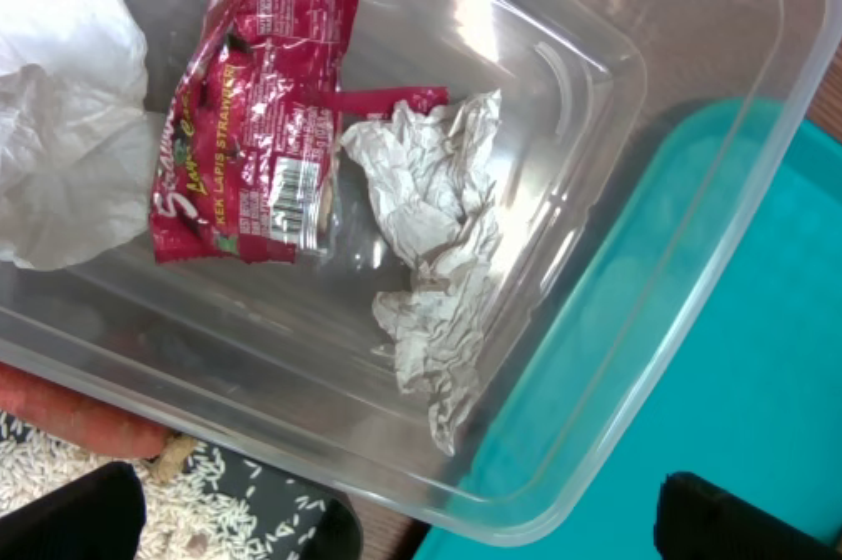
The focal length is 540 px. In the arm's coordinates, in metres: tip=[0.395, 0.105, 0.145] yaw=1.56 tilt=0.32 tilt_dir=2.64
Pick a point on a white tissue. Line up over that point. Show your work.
White tissue: pixel (421, 155)
Spot straight below the gripper: (348, 321)
Offset right in the picture ≈ 0.026 m
Offset up in the picture ≈ 0.069 m
Picture right, in the arm's axes = (cos(yaw), sin(yaw)) = (cos(1.56), sin(1.56)) = (0.011, 1.000)
Picture up, in the arm's axes = (-sin(yaw), cos(yaw)) = (-1.000, 0.011)
Move = offset right · picture right + offset up · picture up = 0.026 · (0.011, 1.000) + 0.069 · (-1.000, 0.011) = (-0.069, 0.027) m
New position = tip + move = (0.395, 0.105) + (-0.069, 0.027) = (0.326, 0.132) m
Length of the move = √((-0.069)² + 0.027²) = 0.074 m
Already lined up (within 0.02 m)? 0.074 ≥ 0.02, so no
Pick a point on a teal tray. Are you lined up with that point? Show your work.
Teal tray: pixel (794, 385)
Spot straight below the gripper: (348, 321)
Offset right in the picture ≈ 0.232 m
Offset up in the picture ≈ -0.040 m
Picture right, in the arm's axes = (cos(yaw), sin(yaw)) = (cos(1.56), sin(1.56)) = (0.011, 1.000)
Picture up, in the arm's axes = (-sin(yaw), cos(yaw)) = (-1.000, 0.011)
Move = offset right · picture right + offset up · picture up = 0.232 · (0.011, 1.000) + (-0.040) · (-1.000, 0.011) = (0.043, 0.232) m
New position = tip + move = (0.395, 0.105) + (0.043, 0.232) = (0.438, 0.337) m
Length of the move = √(0.043² + 0.232²) = 0.236 m
Lined up (within 0.02 m)? 0.236 ≥ 0.02, so no
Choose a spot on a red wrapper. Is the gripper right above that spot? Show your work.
Red wrapper: pixel (257, 107)
Spot straight below the gripper: (348, 321)
Offset right in the picture ≈ -0.034 m
Offset up in the picture ≈ 0.085 m
Picture right, in the arm's axes = (cos(yaw), sin(yaw)) = (cos(1.56), sin(1.56)) = (0.011, 1.000)
Picture up, in the arm's axes = (-sin(yaw), cos(yaw)) = (-1.000, 0.011)
Move = offset right · picture right + offset up · picture up = -0.034 · (0.011, 1.000) + 0.085 · (-1.000, 0.011) = (-0.085, -0.033) m
New position = tip + move = (0.395, 0.105) + (-0.085, -0.033) = (0.310, 0.072) m
Length of the move = √((-0.085)² + (-0.033)²) = 0.091 m
Lined up (within 0.02 m)? 0.091 ≥ 0.02, so no
